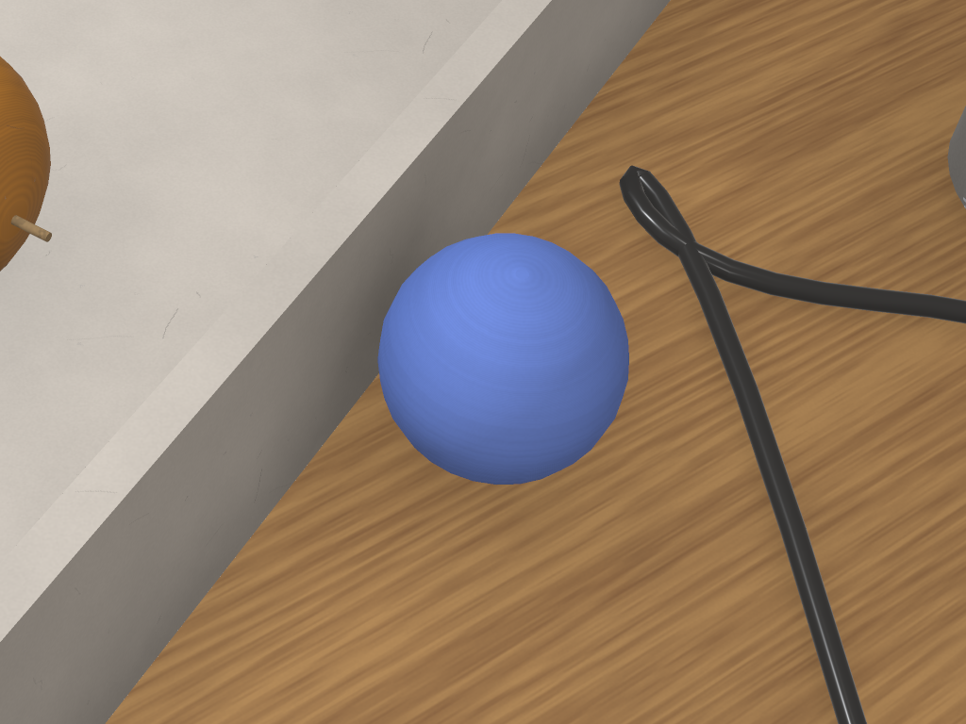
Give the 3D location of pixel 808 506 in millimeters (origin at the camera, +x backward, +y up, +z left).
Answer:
(-470, -37, -84)

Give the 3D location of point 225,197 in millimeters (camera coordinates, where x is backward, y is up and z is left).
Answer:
(-508, 46, 71)

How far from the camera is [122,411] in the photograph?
0.46 metres

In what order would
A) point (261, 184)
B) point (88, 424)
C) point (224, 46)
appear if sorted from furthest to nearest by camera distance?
point (224, 46) → point (261, 184) → point (88, 424)

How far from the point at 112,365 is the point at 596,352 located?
127 mm

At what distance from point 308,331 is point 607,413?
0.07 meters

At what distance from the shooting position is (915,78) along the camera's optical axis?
587mm

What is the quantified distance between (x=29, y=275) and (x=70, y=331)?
2.2cm

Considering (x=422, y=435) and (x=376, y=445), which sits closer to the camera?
(x=422, y=435)

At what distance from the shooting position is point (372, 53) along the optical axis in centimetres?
55.5

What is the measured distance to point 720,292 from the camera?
50.7cm

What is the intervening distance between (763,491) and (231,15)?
0.22 m

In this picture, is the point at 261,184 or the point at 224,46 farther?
the point at 224,46

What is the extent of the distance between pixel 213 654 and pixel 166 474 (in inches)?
2.65

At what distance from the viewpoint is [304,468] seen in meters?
0.46

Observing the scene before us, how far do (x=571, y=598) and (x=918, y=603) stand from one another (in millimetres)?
88

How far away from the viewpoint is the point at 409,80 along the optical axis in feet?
1.80

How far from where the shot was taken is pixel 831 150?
559 millimetres

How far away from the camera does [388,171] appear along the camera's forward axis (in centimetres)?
42.1

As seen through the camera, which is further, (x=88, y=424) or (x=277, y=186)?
(x=277, y=186)

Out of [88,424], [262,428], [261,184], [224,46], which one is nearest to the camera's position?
[262,428]

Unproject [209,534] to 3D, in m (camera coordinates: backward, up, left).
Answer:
(-0.412, -0.039, 0.061)

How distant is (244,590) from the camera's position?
43.1 centimetres
